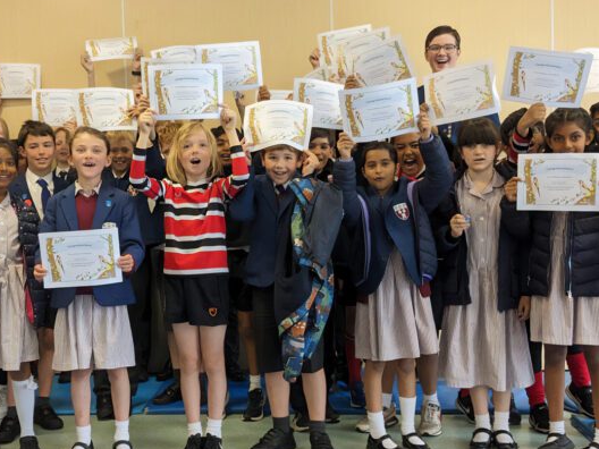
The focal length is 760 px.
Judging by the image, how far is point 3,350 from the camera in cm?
345

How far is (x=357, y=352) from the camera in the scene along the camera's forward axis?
362 cm

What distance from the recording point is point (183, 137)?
137 inches

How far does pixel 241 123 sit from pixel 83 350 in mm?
2039

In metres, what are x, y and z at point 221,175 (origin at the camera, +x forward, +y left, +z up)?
(3.78, 0.39, 0.25)

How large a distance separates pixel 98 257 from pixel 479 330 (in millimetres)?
1791

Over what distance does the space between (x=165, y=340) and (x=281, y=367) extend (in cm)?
146

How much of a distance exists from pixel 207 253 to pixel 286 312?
0.45m

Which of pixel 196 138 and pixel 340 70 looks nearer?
pixel 196 138

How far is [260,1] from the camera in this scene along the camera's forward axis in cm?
544

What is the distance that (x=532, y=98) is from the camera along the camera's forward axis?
3514mm

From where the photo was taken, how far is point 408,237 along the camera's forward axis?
11.6 feet

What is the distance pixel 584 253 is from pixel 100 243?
6.95 ft

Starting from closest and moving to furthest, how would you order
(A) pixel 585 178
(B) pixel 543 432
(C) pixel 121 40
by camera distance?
(A) pixel 585 178 < (B) pixel 543 432 < (C) pixel 121 40

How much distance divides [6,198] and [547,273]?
255cm

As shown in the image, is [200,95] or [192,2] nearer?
[200,95]

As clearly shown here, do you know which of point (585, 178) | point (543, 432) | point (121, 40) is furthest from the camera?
point (121, 40)

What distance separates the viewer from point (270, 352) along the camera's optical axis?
350cm

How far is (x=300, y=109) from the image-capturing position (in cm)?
340

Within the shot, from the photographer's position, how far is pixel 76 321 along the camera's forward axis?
11.1ft

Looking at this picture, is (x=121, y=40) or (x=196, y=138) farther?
(x=121, y=40)

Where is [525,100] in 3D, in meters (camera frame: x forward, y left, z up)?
(3.50, -1.00, 0.55)

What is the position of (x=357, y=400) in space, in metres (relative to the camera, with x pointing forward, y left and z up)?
(4.39, -0.33, -1.01)
